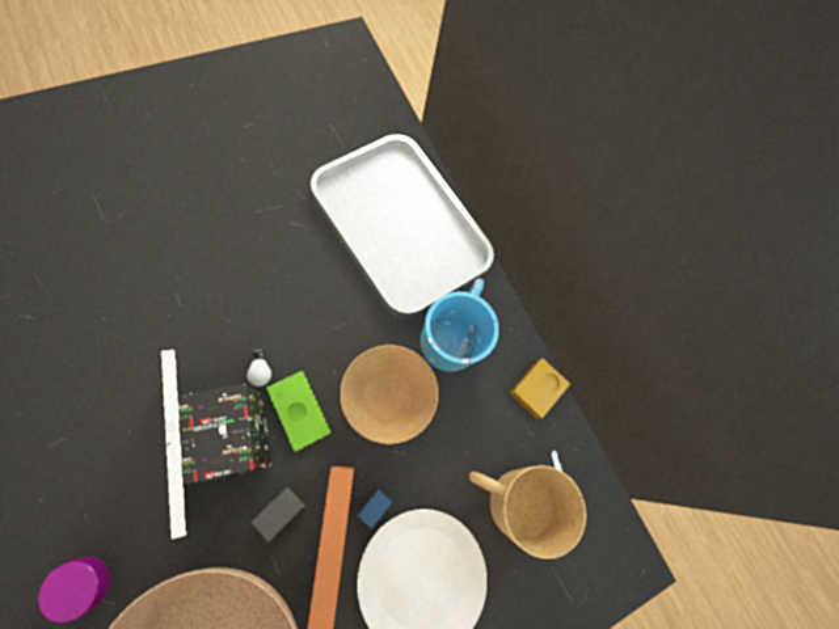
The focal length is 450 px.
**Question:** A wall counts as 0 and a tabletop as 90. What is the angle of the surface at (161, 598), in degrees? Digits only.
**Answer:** 17

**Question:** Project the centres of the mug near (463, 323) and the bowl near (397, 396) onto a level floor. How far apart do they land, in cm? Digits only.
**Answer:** 11.4

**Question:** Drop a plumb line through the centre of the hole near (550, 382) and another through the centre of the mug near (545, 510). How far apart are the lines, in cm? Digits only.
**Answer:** 15.7

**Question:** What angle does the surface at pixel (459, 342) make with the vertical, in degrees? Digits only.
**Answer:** 90

